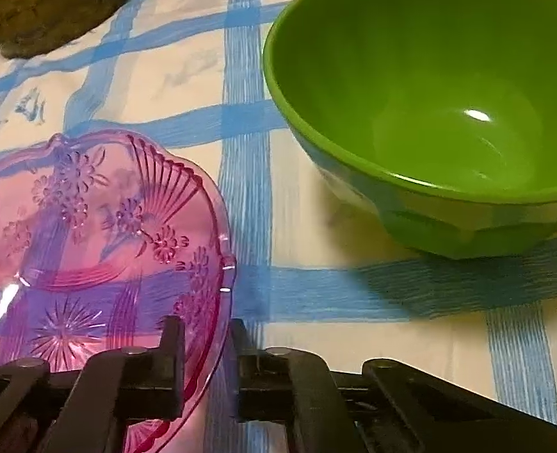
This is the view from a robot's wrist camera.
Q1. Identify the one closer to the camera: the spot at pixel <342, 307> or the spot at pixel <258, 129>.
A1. the spot at pixel <342, 307>

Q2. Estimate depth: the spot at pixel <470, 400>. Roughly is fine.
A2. about 8cm

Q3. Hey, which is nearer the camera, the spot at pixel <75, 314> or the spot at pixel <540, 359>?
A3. the spot at pixel <540, 359>

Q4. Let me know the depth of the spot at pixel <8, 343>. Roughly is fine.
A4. about 18cm

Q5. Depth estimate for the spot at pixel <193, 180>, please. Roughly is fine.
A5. about 18cm

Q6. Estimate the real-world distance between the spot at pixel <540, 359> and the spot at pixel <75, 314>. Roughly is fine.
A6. about 19cm

